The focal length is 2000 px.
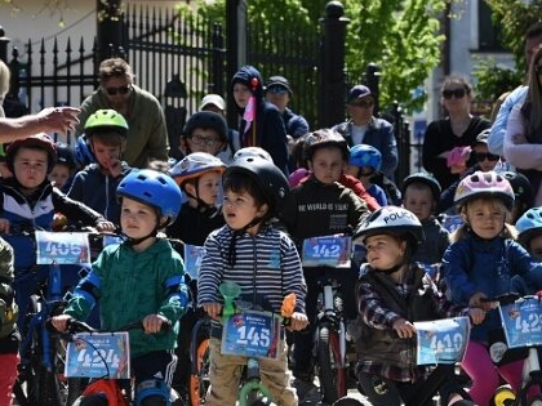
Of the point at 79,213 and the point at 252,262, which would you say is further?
the point at 79,213

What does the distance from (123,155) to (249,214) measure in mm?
4383

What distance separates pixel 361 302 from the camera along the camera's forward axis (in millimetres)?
9366

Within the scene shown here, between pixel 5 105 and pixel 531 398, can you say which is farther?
pixel 5 105

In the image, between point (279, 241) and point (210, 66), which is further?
point (210, 66)

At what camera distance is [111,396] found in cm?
919

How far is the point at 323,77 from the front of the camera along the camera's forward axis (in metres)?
21.7

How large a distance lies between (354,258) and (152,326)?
438cm

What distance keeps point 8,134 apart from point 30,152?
2.67 meters

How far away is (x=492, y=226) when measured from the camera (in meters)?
9.65

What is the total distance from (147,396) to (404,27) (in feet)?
139

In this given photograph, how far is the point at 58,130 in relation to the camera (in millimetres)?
9409

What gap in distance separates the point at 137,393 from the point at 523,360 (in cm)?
186

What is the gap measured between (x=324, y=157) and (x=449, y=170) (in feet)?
11.2

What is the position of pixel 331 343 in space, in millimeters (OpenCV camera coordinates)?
(375, 881, 12512)

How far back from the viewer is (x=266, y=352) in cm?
929

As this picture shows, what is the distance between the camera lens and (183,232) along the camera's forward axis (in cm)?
1238

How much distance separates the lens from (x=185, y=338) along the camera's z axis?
39.5 feet

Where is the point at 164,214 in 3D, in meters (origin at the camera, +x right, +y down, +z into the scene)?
(-0.51, 0.06, 9.57)

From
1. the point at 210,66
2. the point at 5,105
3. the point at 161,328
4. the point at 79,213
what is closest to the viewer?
the point at 161,328

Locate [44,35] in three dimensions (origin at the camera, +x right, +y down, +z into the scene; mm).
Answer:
(-6647, -4926, 59217)

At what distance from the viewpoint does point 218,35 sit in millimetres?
20060

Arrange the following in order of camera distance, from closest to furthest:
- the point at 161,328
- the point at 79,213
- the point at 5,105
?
the point at 161,328 → the point at 79,213 → the point at 5,105
